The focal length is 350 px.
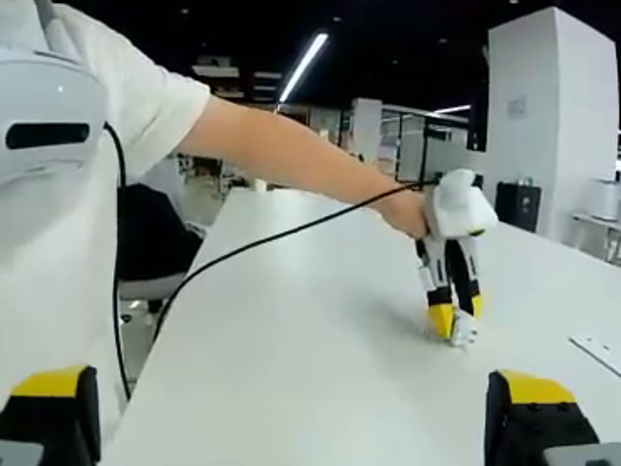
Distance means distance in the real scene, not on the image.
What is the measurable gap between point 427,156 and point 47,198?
5.658m

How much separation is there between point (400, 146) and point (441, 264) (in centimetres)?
535.7

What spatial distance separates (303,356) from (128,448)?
22.1cm

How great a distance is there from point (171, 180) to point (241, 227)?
1048mm

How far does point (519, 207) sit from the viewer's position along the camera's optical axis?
2.520 metres

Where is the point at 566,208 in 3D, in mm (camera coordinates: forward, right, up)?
(2375, 2151, 179)

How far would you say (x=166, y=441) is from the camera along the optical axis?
22.9 cm

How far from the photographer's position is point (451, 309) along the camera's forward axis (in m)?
0.402

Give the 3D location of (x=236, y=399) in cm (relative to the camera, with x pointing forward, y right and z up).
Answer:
(29.9, -6.7, -15.7)

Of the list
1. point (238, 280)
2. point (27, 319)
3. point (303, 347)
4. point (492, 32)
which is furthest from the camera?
point (492, 32)

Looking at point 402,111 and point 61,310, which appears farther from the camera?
point 402,111

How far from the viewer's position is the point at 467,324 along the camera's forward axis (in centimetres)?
40.0

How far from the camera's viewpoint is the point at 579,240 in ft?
7.568

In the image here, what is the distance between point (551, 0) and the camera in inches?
84.48

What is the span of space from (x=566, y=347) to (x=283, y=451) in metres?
0.418

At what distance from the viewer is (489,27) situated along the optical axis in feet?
10.043

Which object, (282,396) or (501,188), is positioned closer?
(282,396)

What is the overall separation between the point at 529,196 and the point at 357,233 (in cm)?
228.2

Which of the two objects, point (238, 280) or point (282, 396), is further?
point (238, 280)

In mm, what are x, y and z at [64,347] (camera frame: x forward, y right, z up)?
(231, -204, -99)

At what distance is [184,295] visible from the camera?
20.06 inches

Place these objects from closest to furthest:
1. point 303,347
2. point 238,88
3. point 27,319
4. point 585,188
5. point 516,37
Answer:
point 27,319, point 303,347, point 585,188, point 516,37, point 238,88

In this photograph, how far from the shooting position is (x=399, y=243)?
93.0 cm
